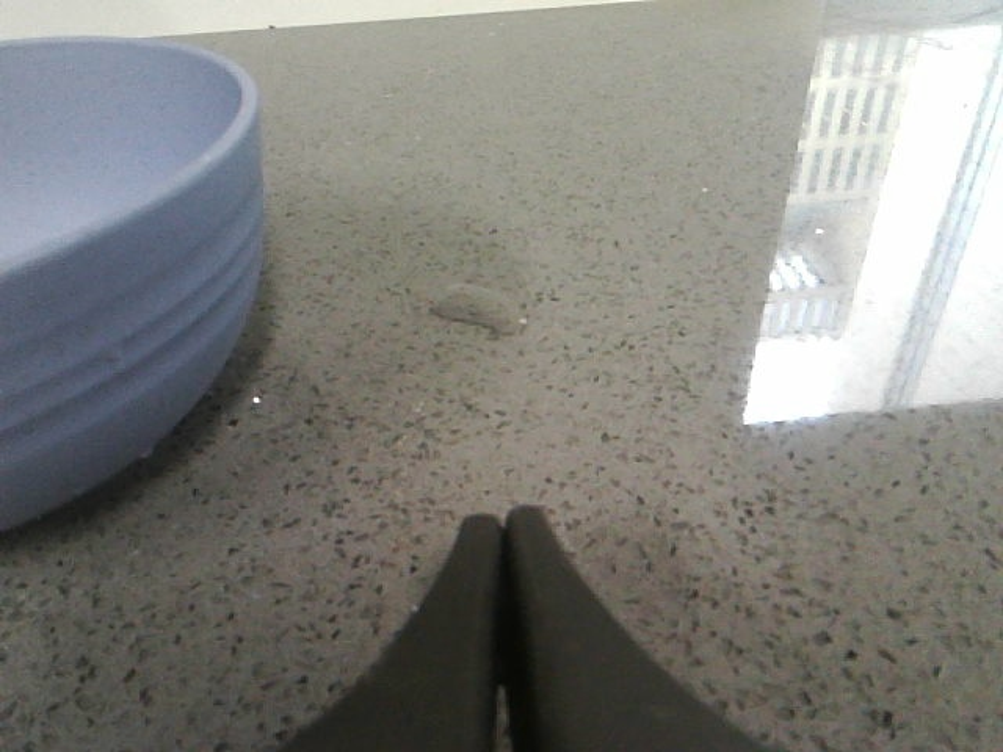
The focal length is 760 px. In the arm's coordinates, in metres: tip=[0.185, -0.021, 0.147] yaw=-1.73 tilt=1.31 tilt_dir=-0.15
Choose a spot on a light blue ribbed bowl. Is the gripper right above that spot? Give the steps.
Light blue ribbed bowl: at (110, 249)
Spot straight below the gripper: (524, 677)
Gap right in the image ≈ -0.058 m
Gap up in the image ≈ 0.032 m
Image right, in the arm's axes = (cos(yaw), sin(yaw)) = (cos(-1.73), sin(-1.73)) = (-0.159, -0.987)
Image up, in the arm's axes = (-sin(yaw), cos(yaw)) = (0.987, -0.159)
Move = gap right × image right + gap up × image up = -0.058 × (-0.159, -0.987) + 0.032 × (0.987, -0.159) = (0.041, 0.052) m
New position = tip + move = (0.185, -0.021) + (0.041, 0.052) = (0.226, 0.031) m
Length of the move = √(0.041² + 0.052²) = 0.066 m
Lined up (within 0.02 m)? 0.066 ≥ 0.02, so no
